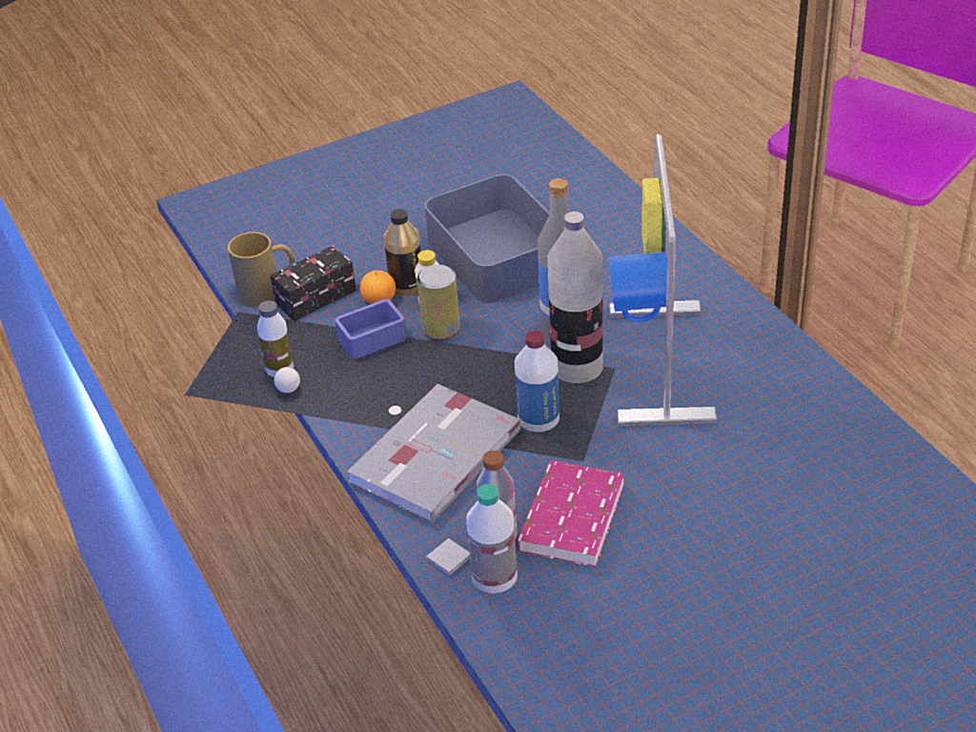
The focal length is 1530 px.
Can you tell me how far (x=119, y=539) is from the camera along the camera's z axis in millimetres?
2318

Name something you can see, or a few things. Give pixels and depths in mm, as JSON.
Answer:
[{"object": "can", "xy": [438, 302], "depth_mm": 2626}]

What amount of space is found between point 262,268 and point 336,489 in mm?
988

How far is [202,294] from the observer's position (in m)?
4.20

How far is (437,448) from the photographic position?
8.033ft

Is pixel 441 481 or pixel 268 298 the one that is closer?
pixel 441 481

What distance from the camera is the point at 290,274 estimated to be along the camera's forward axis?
2.74 m

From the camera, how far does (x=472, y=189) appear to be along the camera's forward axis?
290.5cm

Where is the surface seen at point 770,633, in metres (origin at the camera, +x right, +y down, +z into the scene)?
(0.399, 0.377, 2.163)

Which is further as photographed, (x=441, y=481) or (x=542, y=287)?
(x=542, y=287)

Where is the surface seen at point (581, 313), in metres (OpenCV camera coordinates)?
(0.152, -0.086, 2.483)

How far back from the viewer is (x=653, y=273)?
236.4cm

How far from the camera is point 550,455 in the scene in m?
2.46

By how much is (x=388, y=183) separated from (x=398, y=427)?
0.74 metres

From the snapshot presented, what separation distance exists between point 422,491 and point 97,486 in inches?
19.47

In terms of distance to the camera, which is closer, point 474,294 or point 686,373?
point 686,373

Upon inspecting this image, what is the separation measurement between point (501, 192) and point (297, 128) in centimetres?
202.1

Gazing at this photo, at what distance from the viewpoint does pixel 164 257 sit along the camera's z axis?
434.0cm
